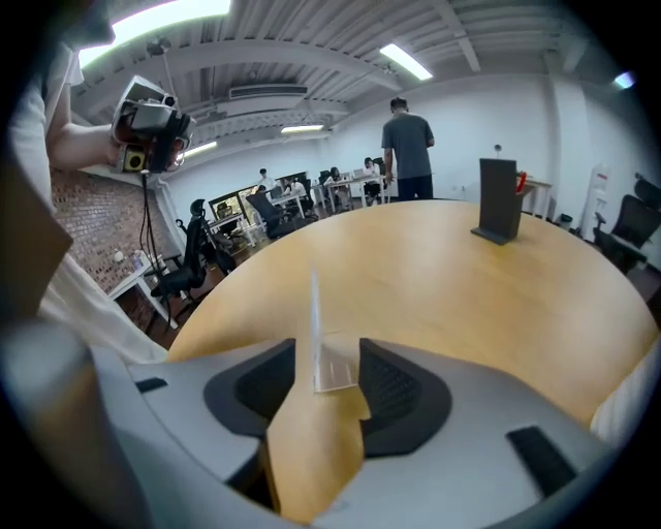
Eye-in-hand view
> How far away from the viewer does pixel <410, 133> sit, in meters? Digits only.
1.16
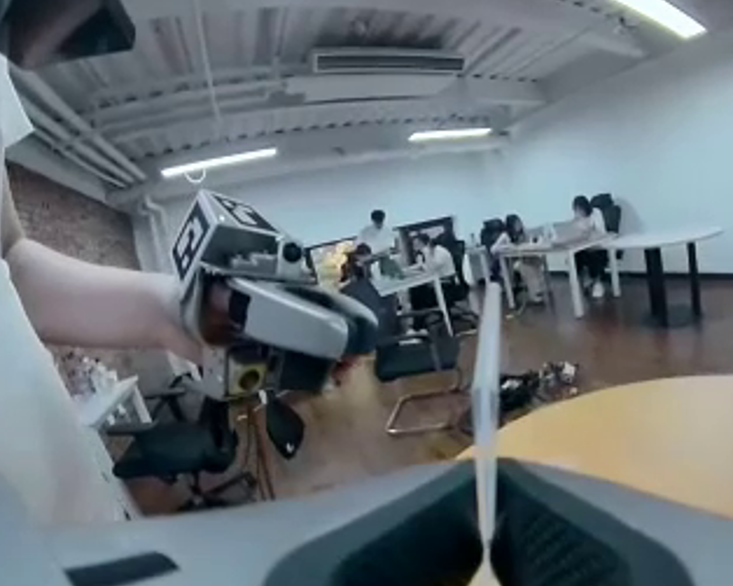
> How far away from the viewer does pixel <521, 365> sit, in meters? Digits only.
2.74
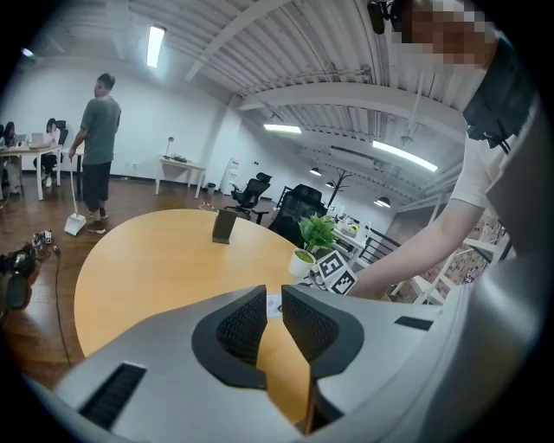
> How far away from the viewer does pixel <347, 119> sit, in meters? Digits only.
2.42
